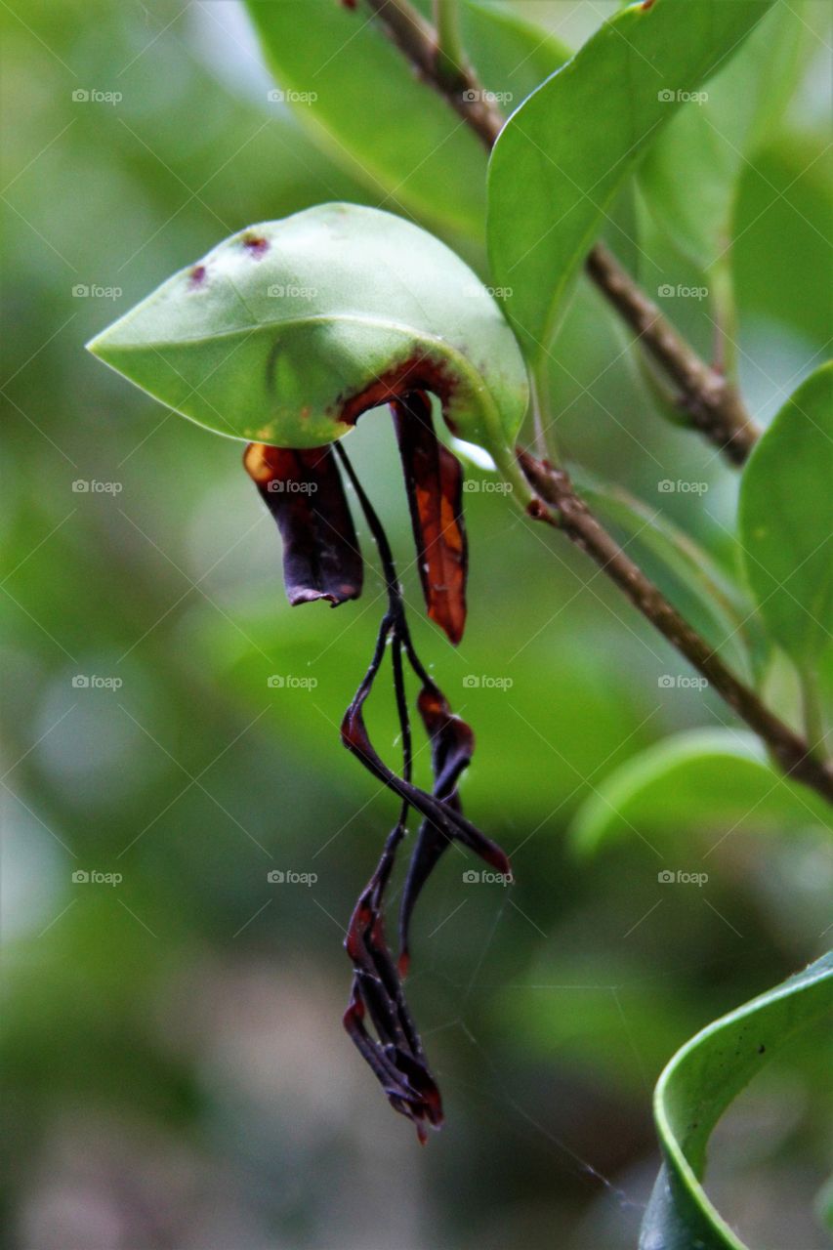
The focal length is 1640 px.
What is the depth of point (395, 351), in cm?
19.3
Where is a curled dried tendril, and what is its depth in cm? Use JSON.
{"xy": [444, 729], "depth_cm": 21.2}
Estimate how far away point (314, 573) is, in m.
0.20
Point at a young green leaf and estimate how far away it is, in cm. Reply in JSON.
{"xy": [325, 335], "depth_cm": 19.0}
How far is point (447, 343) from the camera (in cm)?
19.9
